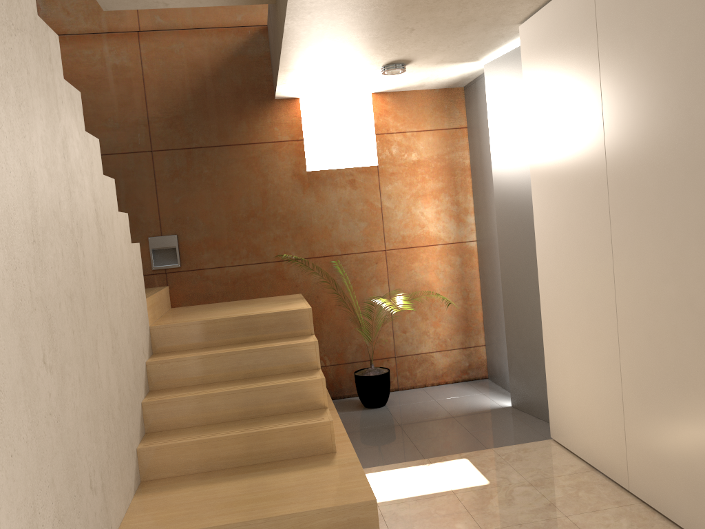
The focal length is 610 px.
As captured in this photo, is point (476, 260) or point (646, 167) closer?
point (646, 167)

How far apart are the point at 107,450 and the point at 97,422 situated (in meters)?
0.19

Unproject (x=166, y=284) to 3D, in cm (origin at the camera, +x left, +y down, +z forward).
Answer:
(149, 16, 490)

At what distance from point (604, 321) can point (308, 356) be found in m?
1.75

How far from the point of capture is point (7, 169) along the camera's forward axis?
1906 mm

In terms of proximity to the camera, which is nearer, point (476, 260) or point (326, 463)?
point (326, 463)

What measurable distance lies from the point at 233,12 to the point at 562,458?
411 centimetres

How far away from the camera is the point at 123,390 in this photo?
10.1ft

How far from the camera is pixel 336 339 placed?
513 cm

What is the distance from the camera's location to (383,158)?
5120 mm

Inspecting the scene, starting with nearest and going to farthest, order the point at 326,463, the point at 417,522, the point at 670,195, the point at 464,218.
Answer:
the point at 670,195 → the point at 417,522 → the point at 326,463 → the point at 464,218

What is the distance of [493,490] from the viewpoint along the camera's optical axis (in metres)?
3.13

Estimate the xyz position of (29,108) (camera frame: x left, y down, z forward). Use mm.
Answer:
(1139, -550, 2152)

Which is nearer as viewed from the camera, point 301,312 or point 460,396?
point 301,312

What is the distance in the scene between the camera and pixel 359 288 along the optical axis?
5.14 meters

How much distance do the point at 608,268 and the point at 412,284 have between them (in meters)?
2.40

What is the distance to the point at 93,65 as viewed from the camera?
4733 mm

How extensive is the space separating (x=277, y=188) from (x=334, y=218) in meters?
0.53

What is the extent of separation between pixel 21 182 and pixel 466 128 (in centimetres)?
392

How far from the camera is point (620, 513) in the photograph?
2772 millimetres

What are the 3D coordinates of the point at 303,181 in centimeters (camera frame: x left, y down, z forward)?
(41, -68, 502)

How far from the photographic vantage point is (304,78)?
14.4ft

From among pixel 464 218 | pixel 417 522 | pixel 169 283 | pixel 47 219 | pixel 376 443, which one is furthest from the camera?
pixel 464 218
